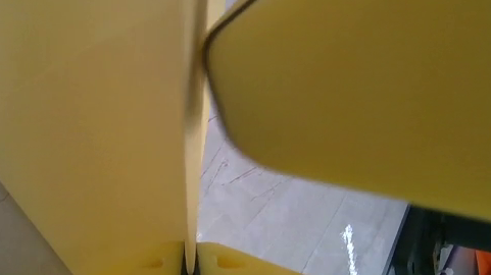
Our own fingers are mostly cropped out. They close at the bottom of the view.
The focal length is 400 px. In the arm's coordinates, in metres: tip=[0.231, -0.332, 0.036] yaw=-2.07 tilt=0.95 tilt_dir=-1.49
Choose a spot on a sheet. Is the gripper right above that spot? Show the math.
Sheet: pixel (71, 69)
Where the gripper would land: (148, 249)
Gap right in the picture ~ -0.021 m
Gap up in the picture ~ 0.044 m
Picture right, in the arm's axes = (cos(yaw), sin(yaw)) = (cos(-2.07), sin(-2.07)) = (-0.479, -0.878)
Picture up, in the arm's axes = (-sin(yaw), cos(yaw)) = (0.878, -0.479)
Move = gap right * picture right + gap up * picture up = -0.021 * (-0.479, -0.878) + 0.044 * (0.878, -0.479) = (0.049, -0.003) m
Goal = tip + move = (0.231, -0.332) + (0.049, -0.003) = (0.280, -0.335) m
Length of the move = sqrt(0.049**2 + (-0.003)**2) = 0.049 m
Lined up (within 0.02 m)? 0.049 >= 0.02, so no
